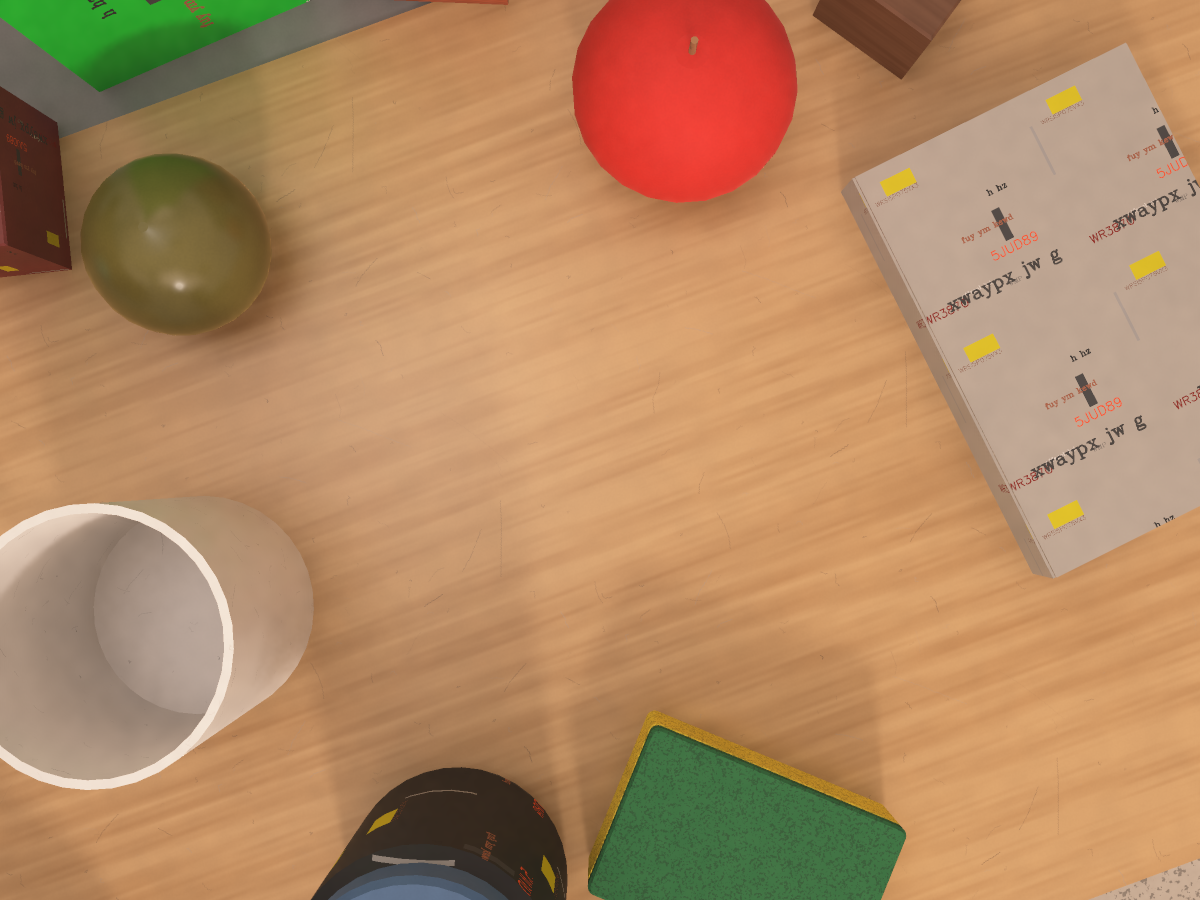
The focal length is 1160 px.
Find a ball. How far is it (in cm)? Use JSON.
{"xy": [176, 244], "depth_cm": 40.0}
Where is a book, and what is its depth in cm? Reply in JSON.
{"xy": [1056, 303], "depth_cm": 44.2}
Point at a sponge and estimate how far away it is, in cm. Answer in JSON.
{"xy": [735, 827], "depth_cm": 42.8}
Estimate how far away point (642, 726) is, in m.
0.459
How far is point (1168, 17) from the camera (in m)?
0.466
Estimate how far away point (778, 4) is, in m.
0.466
